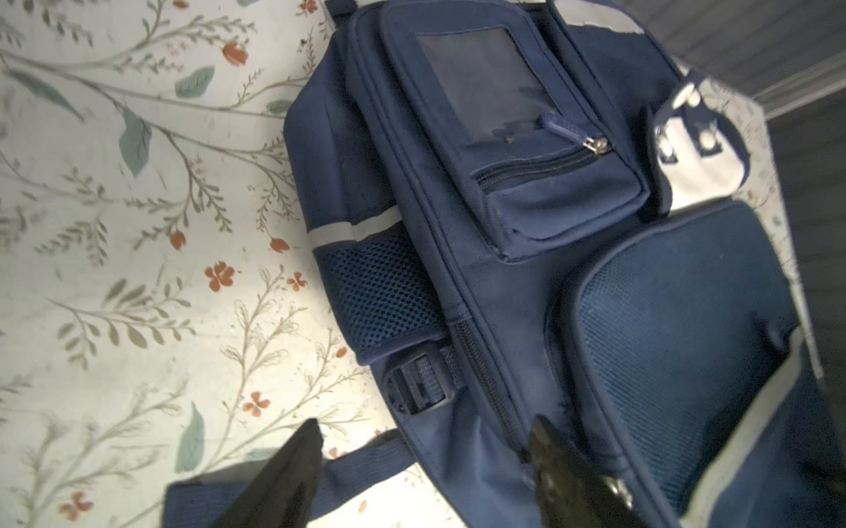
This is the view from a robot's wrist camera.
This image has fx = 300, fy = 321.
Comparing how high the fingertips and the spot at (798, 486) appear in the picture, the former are higher.
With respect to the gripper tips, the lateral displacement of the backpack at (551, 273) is 7 cm right.
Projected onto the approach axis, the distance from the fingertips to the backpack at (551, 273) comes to 7 cm.
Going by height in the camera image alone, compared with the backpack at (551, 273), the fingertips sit lower.
